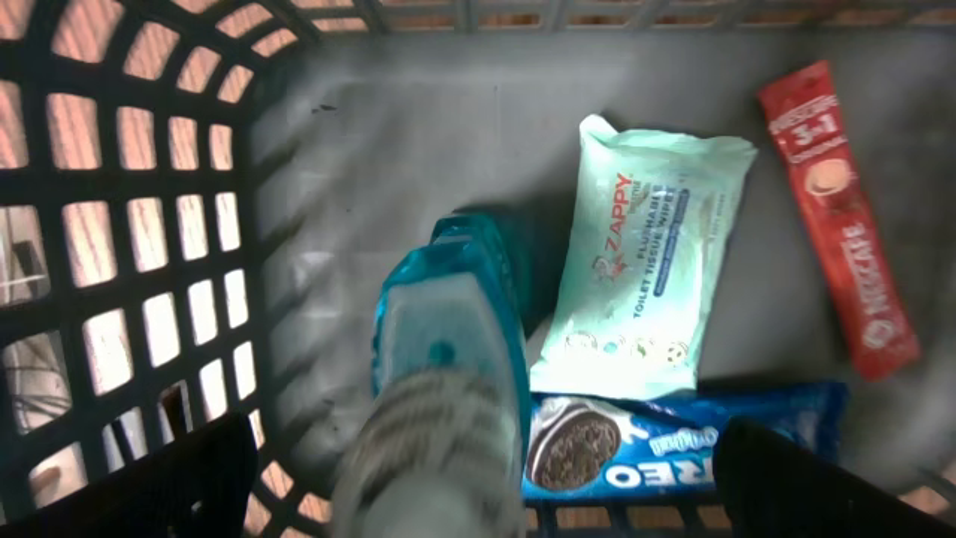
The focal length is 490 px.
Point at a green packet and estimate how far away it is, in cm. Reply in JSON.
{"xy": [659, 178], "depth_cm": 20.7}
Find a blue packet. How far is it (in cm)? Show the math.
Pixel: (619, 450)
Edges: (682, 395), (686, 494)
Size in pixels = √((686 − 682)² + (494 − 395)²) = 99 px
Physical size ≈ 5.0 cm
Distance from the camera = focal length × physical size ÷ size in pixels = 490 × 5.0 ÷ 99 = 24.7 cm
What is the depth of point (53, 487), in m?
0.137
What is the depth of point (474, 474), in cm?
7.5
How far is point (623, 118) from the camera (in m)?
0.228
